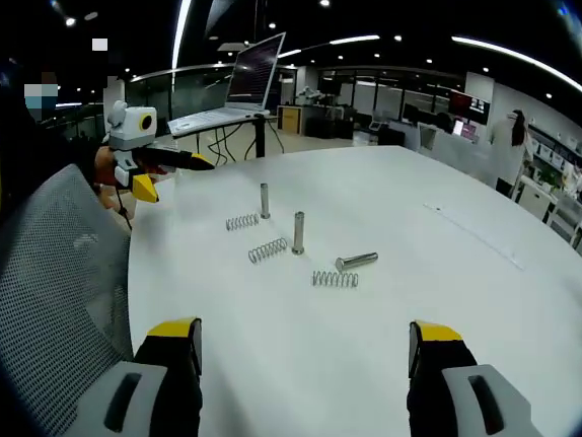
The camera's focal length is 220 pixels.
Prompt: From this vantage point, how far off is pixel 390,94?
Response: 4.707 m.

Prompt: As seen in the photo, which lies farther from the camera: pixel 370,135 or pixel 365,319?
Response: Pixel 370,135.

Prompt: How far into the scene is pixel 368,137, counting from the camera?
Response: 4.895 m.

Prompt: Work out how far pixel 187,215 is from the camera's viewpoint.
Response: 0.359 m.

Prompt: Order pixel 350,341 and pixel 383,371 by distance to the camera: which is closest?
Response: Pixel 383,371.

Prompt: How much distance lies between pixel 368,137 and pixel 390,94, point to point?
Response: 1.563 m.

Prompt: Pixel 350,341 is how far from pixel 365,319?
Response: 0.031 m.

